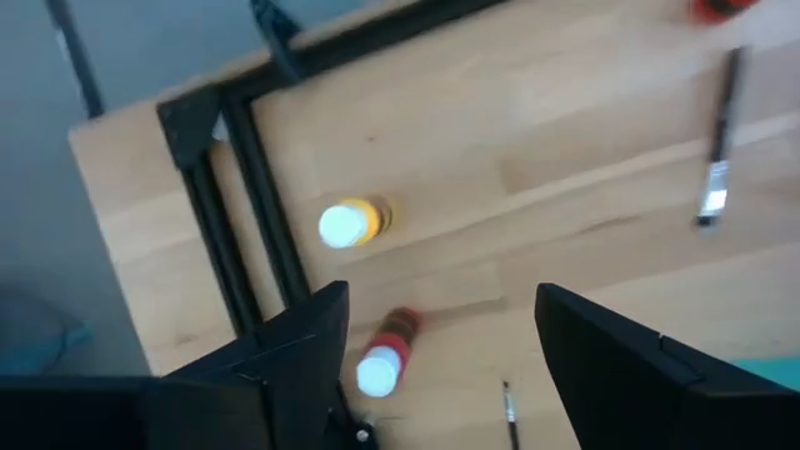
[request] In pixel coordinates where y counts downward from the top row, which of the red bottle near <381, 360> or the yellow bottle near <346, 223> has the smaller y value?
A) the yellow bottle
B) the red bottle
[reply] A)
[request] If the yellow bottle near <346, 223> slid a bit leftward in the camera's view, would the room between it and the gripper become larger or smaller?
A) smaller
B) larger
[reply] B)
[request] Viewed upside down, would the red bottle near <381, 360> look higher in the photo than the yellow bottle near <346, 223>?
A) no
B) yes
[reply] B)
